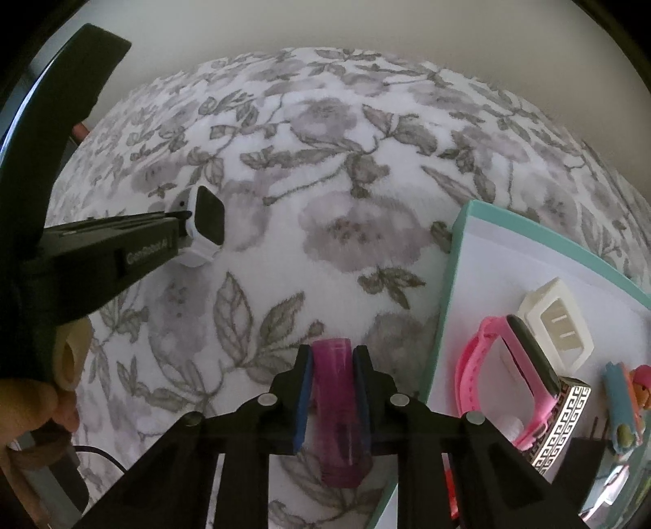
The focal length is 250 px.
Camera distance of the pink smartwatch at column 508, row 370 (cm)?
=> 10.9cm
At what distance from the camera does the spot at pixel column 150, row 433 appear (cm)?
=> 12.0cm
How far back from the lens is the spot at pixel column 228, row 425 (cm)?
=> 6.3cm
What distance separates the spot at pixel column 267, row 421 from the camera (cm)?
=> 6.9cm
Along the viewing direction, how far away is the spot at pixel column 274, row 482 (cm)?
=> 10.8cm
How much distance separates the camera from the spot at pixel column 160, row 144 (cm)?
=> 20.6cm
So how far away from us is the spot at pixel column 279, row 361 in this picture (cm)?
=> 12.8cm
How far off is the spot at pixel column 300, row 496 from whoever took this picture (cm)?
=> 10.4cm
